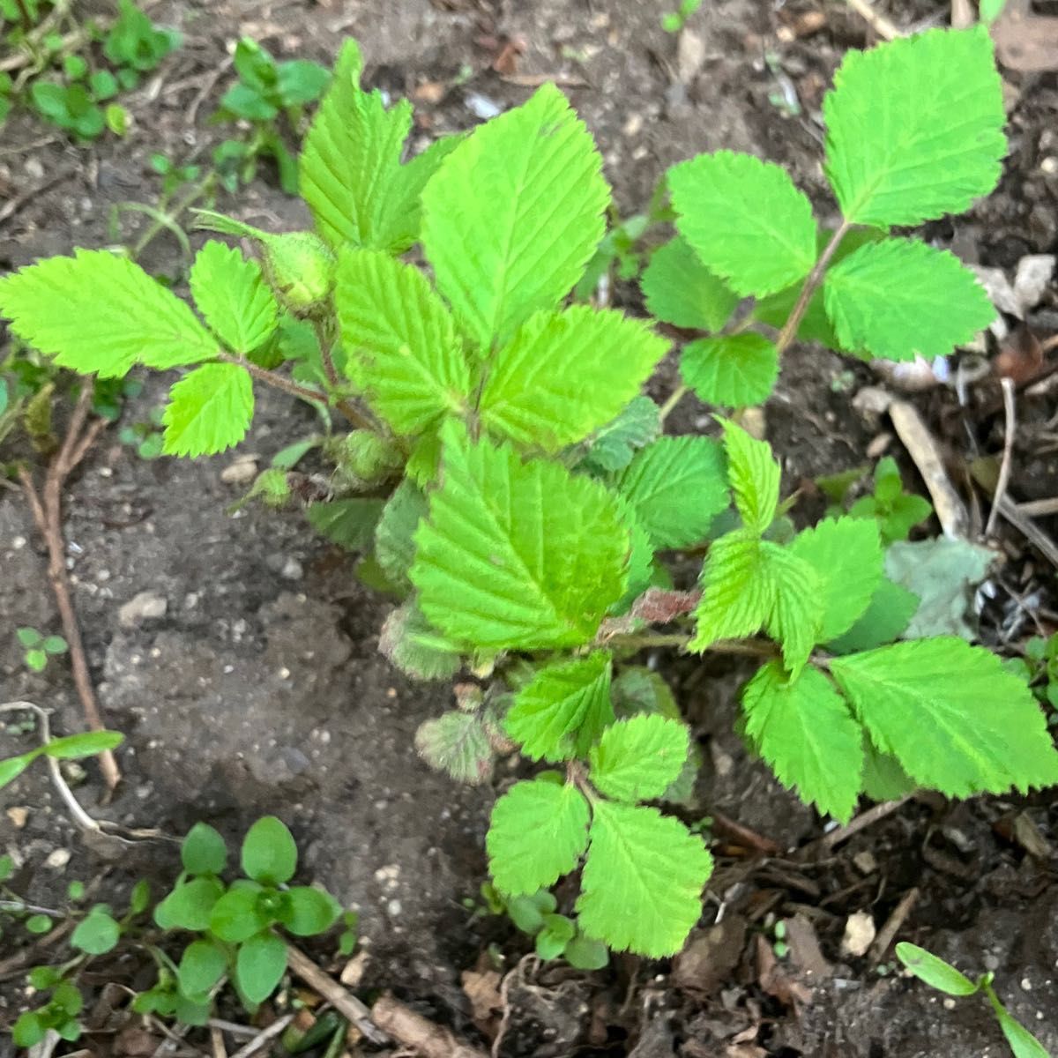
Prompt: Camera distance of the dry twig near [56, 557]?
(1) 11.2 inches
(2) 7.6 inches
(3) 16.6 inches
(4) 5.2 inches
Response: (1) 11.2 inches

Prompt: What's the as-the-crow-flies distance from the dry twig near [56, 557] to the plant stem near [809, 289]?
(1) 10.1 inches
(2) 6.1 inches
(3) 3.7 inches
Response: (2) 6.1 inches

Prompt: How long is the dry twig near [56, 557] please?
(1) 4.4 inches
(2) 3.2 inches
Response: (2) 3.2 inches

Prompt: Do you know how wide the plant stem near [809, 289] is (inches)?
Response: 0.1 inches

